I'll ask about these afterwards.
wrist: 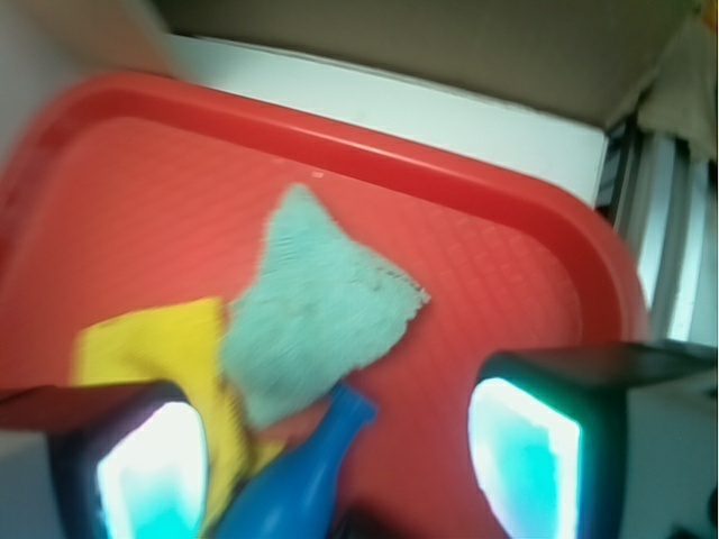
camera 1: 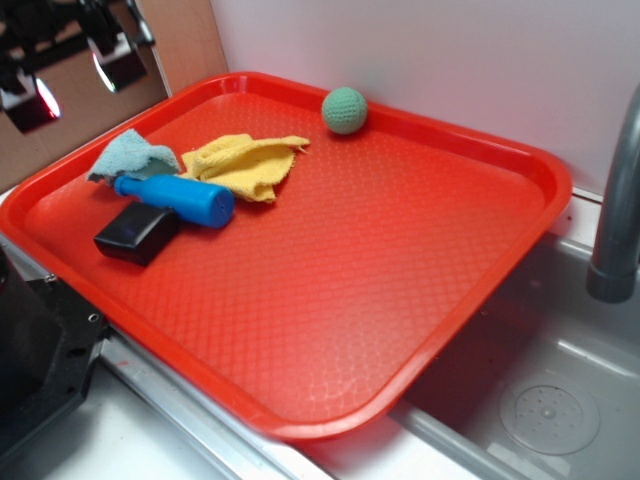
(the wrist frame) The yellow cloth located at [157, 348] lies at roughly 6.0 inches from the camera.
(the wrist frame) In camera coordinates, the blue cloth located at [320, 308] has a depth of 4.9 inches.
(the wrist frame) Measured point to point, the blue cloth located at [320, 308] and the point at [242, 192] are 3.2 inches apart.
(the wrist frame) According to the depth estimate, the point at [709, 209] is 5.7 inches from the camera.
